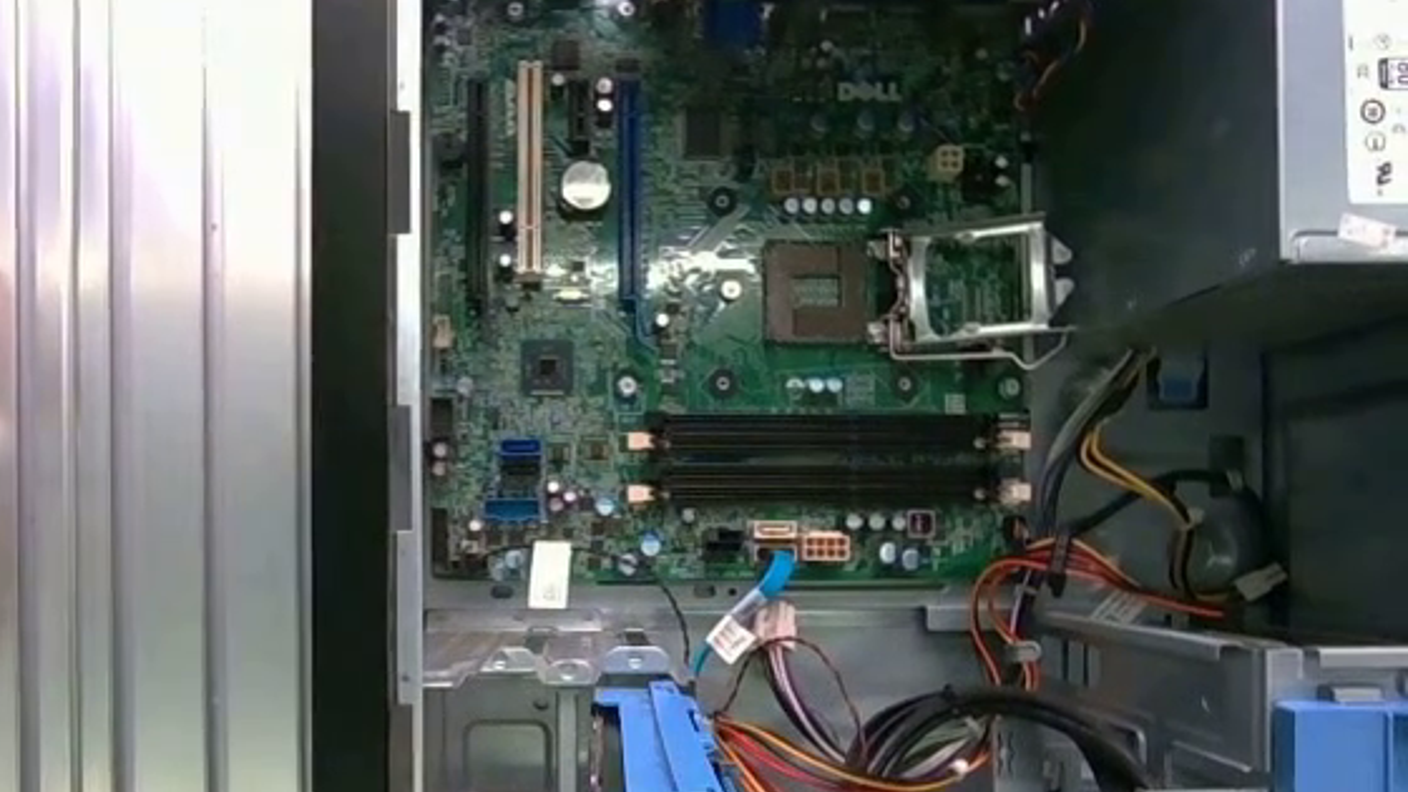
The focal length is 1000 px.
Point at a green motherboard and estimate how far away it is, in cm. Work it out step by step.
Pixel: (672, 182)
Edge pixels: (723, 576), (728, 5)
Span in pixels = √((728 − 723)² + (576 − 5)²) = 571 px
Actual span ≈ 23.0 cm
Distance = focal length × actual span ÷ span in pixels = 1000 × 23.0 ÷ 571 = 40.3 cm
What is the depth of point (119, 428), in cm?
42.1
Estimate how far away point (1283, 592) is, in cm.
40.4
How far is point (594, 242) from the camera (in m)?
0.406
